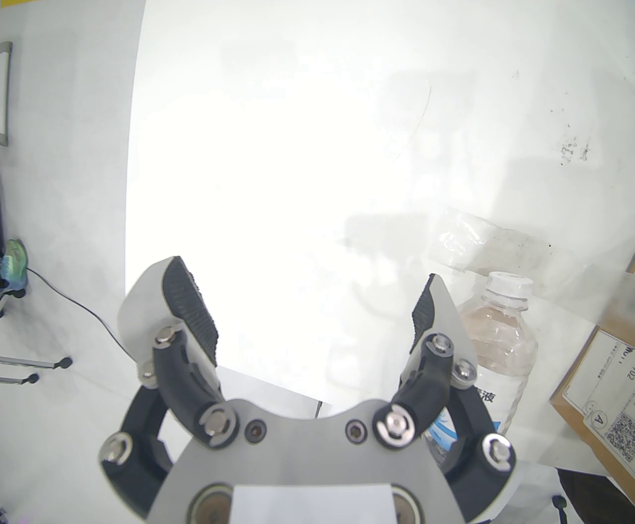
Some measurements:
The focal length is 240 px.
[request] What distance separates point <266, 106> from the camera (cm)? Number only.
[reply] 20.9
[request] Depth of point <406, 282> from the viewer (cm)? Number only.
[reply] 22.5
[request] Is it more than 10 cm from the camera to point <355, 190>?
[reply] yes
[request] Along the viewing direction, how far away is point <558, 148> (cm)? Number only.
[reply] 17.3
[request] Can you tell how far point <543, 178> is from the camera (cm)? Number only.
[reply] 18.1
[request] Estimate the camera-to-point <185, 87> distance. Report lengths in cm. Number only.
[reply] 21.7
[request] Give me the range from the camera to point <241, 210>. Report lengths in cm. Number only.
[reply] 23.8
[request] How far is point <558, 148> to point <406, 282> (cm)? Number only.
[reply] 16.4
